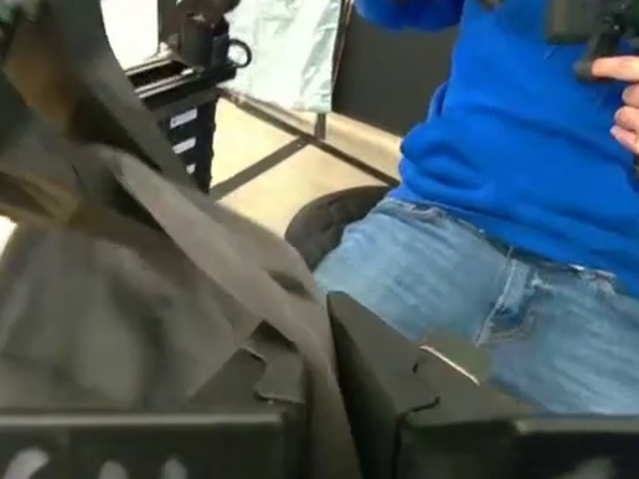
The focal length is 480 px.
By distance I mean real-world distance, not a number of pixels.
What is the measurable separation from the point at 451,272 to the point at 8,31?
525 mm

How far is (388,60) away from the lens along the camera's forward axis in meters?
2.340

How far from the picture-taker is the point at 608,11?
47.1 centimetres

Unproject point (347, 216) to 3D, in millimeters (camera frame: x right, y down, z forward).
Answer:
(46, -39, 820)

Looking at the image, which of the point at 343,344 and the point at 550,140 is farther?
the point at 550,140

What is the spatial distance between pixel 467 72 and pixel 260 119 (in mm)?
2164

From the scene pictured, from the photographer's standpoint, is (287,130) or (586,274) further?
(287,130)

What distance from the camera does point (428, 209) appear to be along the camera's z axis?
0.640 meters

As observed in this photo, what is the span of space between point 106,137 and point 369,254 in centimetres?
49.8

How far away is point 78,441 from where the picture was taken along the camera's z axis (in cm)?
3.4

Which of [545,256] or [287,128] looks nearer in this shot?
[545,256]

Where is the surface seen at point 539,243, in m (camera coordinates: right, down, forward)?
(0.260, 0.004, 0.583)

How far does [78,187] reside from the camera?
0.122 m

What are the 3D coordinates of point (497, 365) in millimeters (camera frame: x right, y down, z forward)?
(192, 137, 533)

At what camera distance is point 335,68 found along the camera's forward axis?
8.278 feet

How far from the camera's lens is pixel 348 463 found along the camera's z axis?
7.8 centimetres

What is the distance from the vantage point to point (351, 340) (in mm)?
81

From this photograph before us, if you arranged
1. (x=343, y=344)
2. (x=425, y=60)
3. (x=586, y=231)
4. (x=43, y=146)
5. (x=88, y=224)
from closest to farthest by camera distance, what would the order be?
(x=343, y=344) < (x=43, y=146) < (x=88, y=224) < (x=586, y=231) < (x=425, y=60)

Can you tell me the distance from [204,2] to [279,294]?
59.0 cm

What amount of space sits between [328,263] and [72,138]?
512 millimetres

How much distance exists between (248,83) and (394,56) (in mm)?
984

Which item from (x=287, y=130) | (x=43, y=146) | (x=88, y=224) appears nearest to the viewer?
(x=43, y=146)

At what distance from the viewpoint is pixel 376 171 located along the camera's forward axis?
2453 mm
